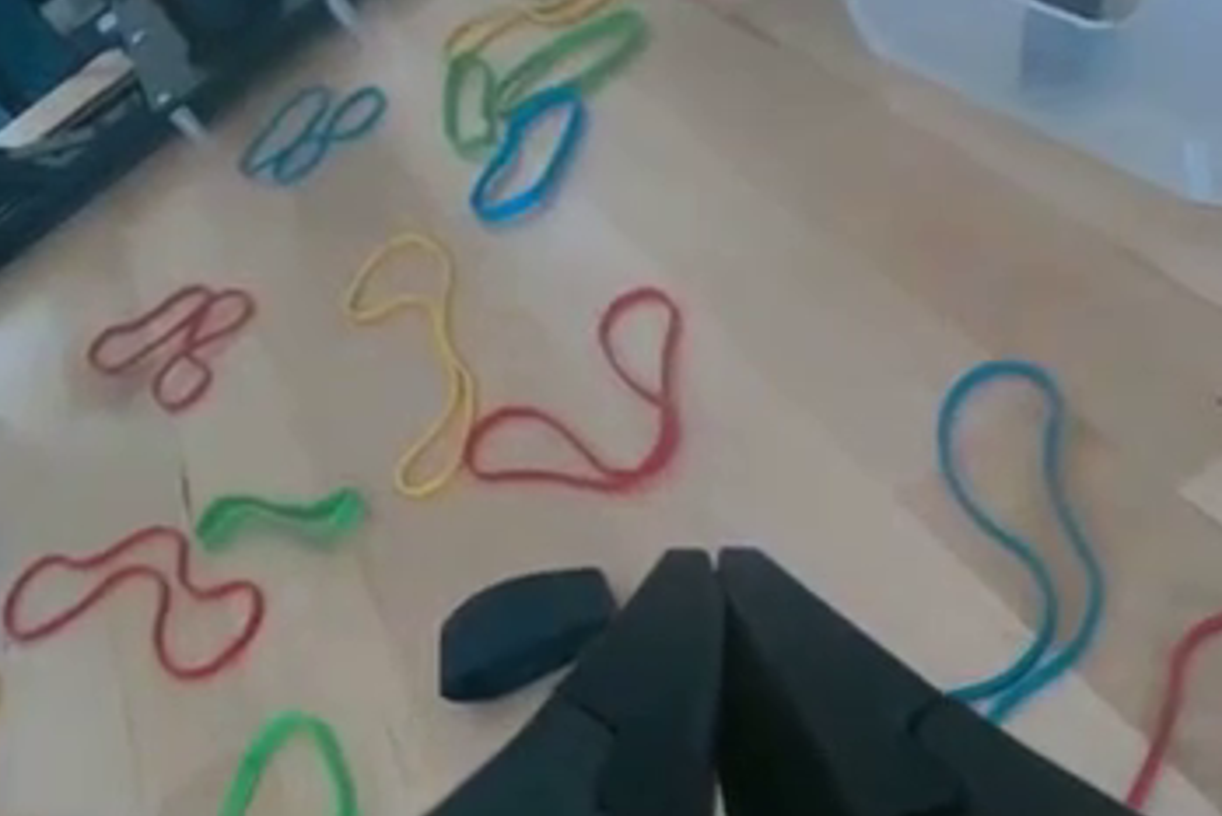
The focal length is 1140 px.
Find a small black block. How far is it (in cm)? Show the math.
Position in the image: (519, 628)
Edges: (441, 669), (607, 586)
Apparent span = √((607 - 441)² + (669 - 586)²) = 186 px
Actual span ≈ 5.0 cm
Distance from the camera = focal length · actual span / apparent span = 1140 · 5.0 / 186 = 30.6 cm
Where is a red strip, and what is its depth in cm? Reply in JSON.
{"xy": [43, 565], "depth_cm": 45.2}
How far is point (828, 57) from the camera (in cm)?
42.4
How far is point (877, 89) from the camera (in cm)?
40.1
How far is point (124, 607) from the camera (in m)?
0.41
